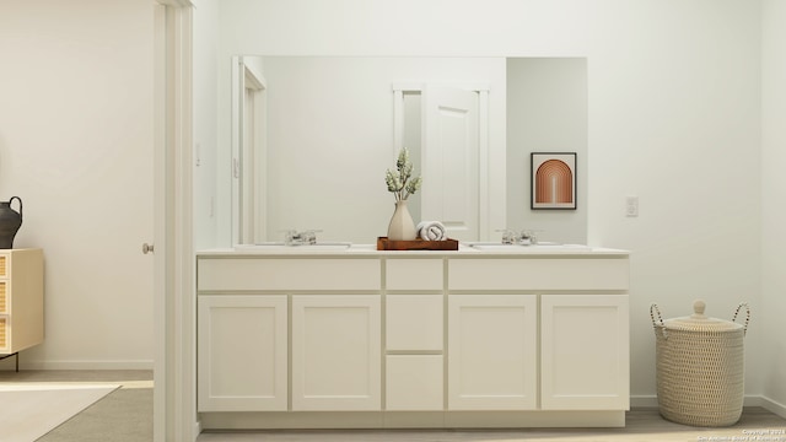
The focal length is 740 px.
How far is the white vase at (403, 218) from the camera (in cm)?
343.4
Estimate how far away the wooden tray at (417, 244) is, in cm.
326.2
